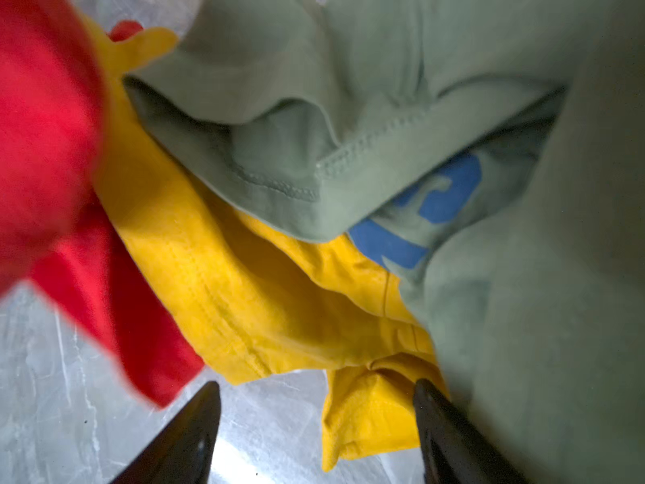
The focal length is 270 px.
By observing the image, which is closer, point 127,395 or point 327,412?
point 327,412

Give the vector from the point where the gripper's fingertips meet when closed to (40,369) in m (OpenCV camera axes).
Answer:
(-0.258, 0.060, 0.149)

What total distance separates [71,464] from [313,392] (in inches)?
8.12

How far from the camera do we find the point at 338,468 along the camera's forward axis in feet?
0.557

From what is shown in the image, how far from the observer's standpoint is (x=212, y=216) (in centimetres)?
10.1

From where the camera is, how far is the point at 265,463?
0.589ft

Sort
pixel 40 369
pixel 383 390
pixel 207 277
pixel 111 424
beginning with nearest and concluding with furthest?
pixel 207 277, pixel 383 390, pixel 111 424, pixel 40 369

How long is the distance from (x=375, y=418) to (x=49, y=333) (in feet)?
1.010

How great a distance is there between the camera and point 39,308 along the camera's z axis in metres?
0.265

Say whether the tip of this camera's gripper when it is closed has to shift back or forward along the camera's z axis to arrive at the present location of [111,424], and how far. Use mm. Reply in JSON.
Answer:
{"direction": "forward", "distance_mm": 118}

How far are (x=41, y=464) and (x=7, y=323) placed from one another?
0.142 m

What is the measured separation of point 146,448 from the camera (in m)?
0.064

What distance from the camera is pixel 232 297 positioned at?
10.3cm

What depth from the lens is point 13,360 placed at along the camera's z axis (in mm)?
254

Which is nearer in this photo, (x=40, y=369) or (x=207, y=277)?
(x=207, y=277)

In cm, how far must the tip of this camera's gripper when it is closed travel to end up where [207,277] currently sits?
5.5

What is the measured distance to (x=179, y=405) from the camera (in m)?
0.204

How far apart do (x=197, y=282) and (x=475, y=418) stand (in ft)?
0.316

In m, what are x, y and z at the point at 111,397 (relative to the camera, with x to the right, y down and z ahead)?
(-0.174, 0.120, 0.219)

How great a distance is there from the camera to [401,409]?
16.2 cm

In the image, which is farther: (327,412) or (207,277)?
(327,412)

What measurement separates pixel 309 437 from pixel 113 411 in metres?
0.165

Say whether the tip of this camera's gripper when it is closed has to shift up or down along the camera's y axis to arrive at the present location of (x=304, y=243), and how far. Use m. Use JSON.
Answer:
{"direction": "up", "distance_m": 0.049}

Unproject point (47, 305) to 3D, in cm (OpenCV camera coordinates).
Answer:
(-27.6, 5.9, 26.4)

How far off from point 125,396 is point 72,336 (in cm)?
8.5

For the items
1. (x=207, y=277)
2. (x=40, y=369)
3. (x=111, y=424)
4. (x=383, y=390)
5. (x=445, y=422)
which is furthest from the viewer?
(x=40, y=369)

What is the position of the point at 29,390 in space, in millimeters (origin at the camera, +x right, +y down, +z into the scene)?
(-267, 126, 239)
